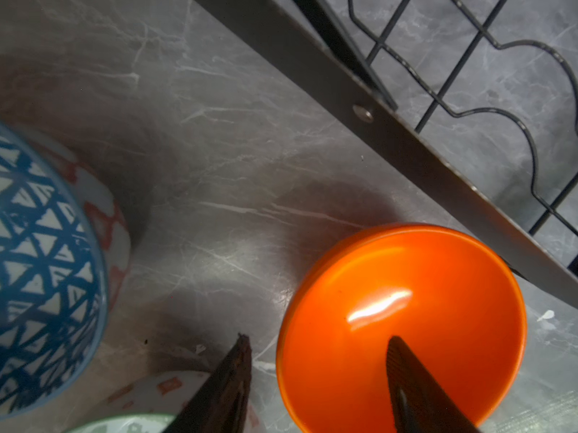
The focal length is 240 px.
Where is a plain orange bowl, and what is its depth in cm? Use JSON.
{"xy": [414, 318], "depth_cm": 14.0}
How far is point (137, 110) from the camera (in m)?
0.13
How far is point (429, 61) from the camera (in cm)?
13.5
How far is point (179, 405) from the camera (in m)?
0.11
